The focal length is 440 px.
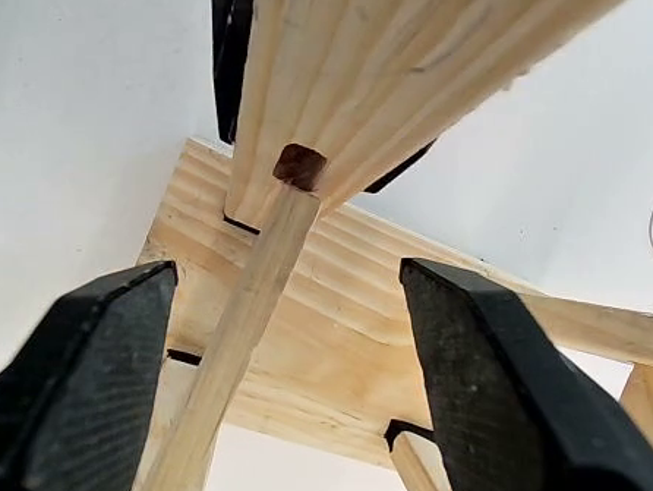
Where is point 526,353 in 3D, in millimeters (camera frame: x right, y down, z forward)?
(27, 15, 63)

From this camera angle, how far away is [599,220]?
0.302m

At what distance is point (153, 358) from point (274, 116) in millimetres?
57

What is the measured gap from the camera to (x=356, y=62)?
7.1 cm

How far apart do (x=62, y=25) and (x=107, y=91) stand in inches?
1.38

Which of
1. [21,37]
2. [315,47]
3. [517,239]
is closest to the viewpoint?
[315,47]

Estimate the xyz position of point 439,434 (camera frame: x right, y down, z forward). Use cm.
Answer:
(2.1, 3.5, 8.4)

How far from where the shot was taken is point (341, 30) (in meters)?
0.066

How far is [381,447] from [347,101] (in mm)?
246

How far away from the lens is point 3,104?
0.203 m

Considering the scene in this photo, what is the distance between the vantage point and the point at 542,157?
0.933 feet

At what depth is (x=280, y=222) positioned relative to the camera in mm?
103

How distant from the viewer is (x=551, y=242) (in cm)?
29.5

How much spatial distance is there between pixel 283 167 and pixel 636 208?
287mm

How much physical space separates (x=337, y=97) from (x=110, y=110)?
7.04 inches

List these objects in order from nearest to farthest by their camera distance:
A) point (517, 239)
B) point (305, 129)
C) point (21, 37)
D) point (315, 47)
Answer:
point (315, 47) → point (305, 129) → point (21, 37) → point (517, 239)

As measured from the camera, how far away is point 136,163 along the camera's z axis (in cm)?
22.1

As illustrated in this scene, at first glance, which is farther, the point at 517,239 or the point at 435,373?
the point at 517,239

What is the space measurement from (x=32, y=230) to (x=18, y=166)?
1.28 inches

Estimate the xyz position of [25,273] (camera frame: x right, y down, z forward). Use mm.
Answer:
(-156, 14, 216)

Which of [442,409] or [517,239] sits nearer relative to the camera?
[442,409]

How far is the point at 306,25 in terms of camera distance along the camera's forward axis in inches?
2.66

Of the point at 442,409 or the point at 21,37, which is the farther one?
the point at 21,37
